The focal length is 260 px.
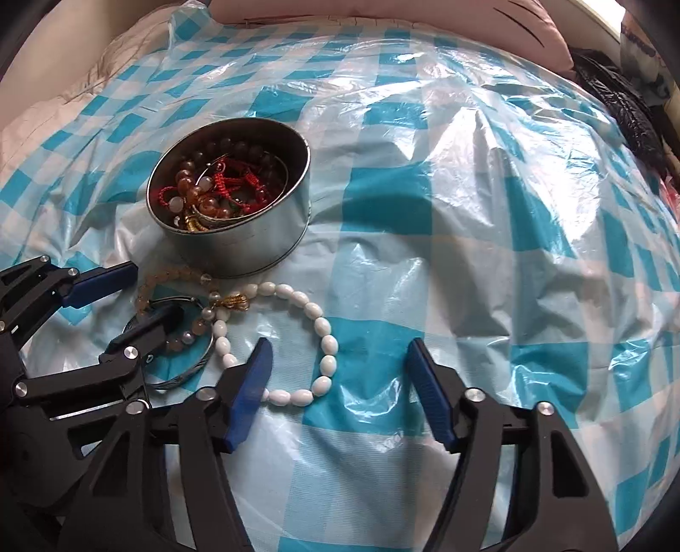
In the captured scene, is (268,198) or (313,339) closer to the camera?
(313,339)

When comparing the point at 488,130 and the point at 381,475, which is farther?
the point at 488,130

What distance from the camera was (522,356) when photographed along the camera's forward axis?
0.113 metres

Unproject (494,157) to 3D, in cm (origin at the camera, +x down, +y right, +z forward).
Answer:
(-8.6, 11.3, 15.1)

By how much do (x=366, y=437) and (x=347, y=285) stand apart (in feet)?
0.254

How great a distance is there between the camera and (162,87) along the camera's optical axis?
29.1 cm

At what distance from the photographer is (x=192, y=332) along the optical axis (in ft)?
0.402

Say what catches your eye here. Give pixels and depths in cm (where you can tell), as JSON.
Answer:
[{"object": "white oval-bead bracelet", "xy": [327, 344]}, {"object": "thin silver bangle", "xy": [199, 364]}, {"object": "blue-and-white checked plastic sheet", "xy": [467, 212], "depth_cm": 13.8}, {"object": "amber bead bracelet", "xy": [169, 271]}, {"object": "black plastic bag", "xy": [628, 114]}, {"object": "round metal tin", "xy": [242, 251], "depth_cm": 12.7}]

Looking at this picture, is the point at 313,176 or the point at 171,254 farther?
the point at 313,176

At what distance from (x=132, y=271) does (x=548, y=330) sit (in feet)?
0.833

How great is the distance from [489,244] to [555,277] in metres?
0.048

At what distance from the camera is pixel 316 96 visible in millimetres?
218

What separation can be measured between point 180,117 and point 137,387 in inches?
10.23

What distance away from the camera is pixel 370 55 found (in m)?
0.314

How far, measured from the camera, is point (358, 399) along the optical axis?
0.345ft

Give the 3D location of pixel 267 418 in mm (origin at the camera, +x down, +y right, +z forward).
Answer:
(63, -31, 100)

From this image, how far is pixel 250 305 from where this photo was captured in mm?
134

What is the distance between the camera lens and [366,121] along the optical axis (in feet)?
0.631
